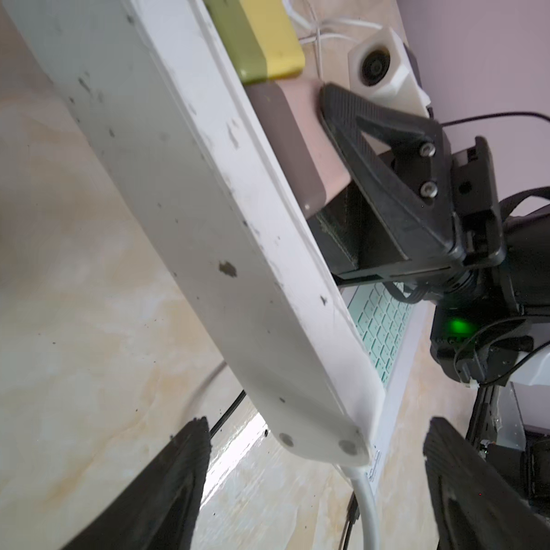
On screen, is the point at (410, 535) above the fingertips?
no
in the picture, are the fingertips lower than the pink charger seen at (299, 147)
yes
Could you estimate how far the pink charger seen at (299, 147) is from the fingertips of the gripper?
9.1 cm
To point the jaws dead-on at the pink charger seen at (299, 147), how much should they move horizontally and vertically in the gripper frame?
left by 0.5 cm, up by 7.3 cm
